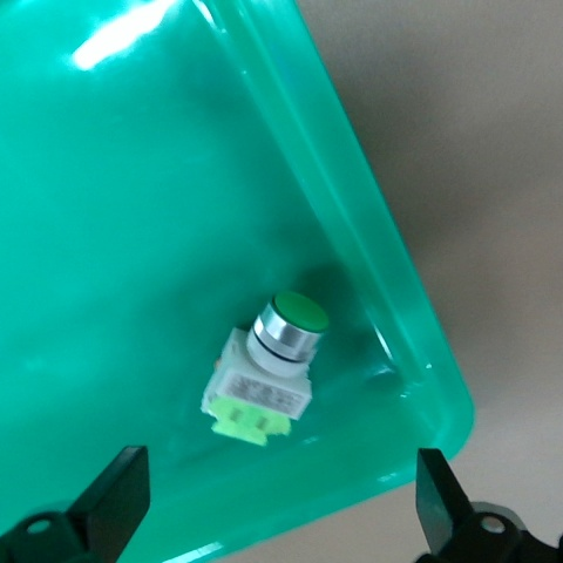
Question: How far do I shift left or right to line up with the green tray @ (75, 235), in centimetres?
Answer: 8.3 to the left

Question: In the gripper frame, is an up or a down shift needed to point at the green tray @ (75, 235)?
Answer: up

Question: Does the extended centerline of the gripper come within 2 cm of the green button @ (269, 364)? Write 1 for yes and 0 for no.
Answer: 0

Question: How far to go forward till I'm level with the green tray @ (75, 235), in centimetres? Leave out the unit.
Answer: 2.0

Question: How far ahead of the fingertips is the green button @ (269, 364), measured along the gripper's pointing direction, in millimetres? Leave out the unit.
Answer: 18

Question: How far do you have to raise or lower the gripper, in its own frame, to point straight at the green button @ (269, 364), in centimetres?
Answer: 3.0 up

